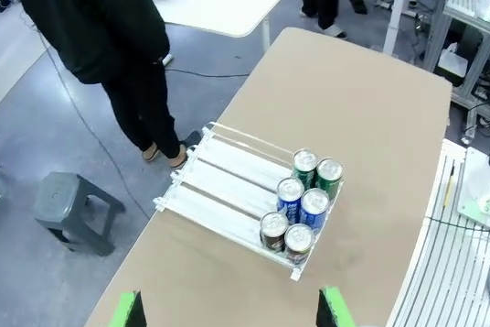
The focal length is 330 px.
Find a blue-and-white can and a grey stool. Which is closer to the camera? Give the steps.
Blue-and-white can: at (314, 200), depth ≈ 59.7 cm
Grey stool: at (64, 192), depth ≈ 144.3 cm
Compare the depths: 59.7 < 144.3
Answer: blue-and-white can
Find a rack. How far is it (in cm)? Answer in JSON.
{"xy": [223, 190], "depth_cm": 78.8}
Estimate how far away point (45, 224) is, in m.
1.448
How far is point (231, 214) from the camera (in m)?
0.757
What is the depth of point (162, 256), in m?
0.743
